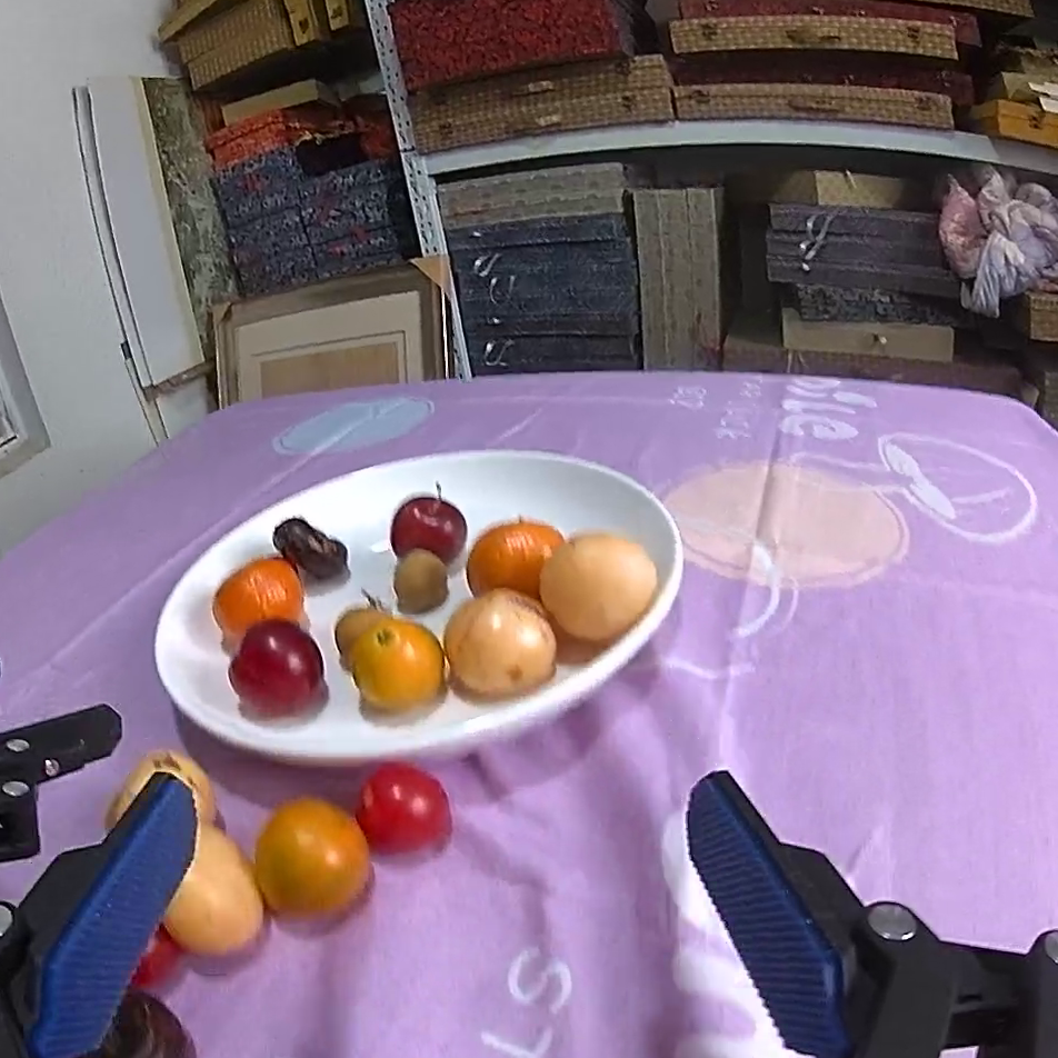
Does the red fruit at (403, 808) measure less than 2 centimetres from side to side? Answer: no
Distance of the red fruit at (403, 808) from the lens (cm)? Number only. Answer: 22.1
